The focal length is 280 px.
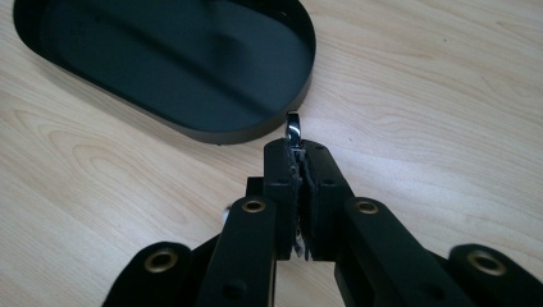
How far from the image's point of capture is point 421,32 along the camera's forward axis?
0.26 m

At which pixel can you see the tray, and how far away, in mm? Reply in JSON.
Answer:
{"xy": [179, 65], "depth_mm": 260}

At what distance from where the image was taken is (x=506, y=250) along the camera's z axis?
19.9 cm

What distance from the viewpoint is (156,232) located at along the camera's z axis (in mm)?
219

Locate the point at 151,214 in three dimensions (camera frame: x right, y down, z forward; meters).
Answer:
(-0.096, 0.049, 0.223)

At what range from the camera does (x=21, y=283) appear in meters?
0.21

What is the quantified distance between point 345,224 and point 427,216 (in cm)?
17.1

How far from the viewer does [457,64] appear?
0.806 feet

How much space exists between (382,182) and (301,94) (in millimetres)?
95

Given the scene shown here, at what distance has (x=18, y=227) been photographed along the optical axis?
227 millimetres

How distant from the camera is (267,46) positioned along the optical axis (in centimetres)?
26.0

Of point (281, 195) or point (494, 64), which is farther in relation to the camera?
point (494, 64)

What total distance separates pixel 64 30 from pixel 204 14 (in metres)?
0.14

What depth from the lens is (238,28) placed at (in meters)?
0.27

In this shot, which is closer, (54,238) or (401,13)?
(54,238)

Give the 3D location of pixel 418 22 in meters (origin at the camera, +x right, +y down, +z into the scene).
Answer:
(0.139, -0.124, 0.261)

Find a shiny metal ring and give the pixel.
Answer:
[292, 128]

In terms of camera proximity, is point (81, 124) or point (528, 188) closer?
point (528, 188)

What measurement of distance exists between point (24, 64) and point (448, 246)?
0.41 meters
